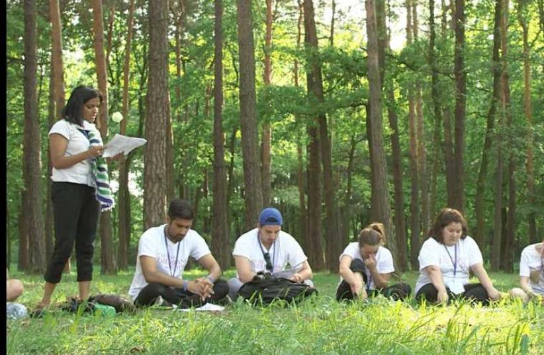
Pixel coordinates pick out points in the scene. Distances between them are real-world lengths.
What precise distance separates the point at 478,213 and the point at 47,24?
527 inches

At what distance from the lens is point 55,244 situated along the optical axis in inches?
255

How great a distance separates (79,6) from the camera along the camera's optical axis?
2322cm

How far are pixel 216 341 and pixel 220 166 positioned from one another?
17.7 metres

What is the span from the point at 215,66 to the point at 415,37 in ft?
20.3

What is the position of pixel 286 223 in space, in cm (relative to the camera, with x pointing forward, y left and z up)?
(4334, -82, -254)

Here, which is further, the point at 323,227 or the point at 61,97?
the point at 323,227

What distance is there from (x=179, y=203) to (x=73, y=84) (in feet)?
86.2

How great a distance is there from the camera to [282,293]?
7.46m

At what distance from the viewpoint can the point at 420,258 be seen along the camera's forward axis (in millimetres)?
8156

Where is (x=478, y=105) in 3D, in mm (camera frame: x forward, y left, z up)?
(28656, -7493, 2613)

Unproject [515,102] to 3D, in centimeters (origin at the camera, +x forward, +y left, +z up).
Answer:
(2867, -884, 271)

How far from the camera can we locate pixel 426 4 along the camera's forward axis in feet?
77.0

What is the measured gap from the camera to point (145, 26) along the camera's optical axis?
85.0ft

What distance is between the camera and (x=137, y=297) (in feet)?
24.2

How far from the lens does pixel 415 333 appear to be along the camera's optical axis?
187 inches

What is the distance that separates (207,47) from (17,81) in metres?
6.26

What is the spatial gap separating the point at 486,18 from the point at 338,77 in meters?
9.33

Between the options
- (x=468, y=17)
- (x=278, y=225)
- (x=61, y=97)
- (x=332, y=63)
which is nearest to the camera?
(x=278, y=225)

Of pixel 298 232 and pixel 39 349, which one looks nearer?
pixel 39 349

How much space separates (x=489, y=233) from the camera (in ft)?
142

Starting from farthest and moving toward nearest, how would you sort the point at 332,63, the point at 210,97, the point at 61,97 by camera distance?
the point at 210,97 → the point at 332,63 → the point at 61,97
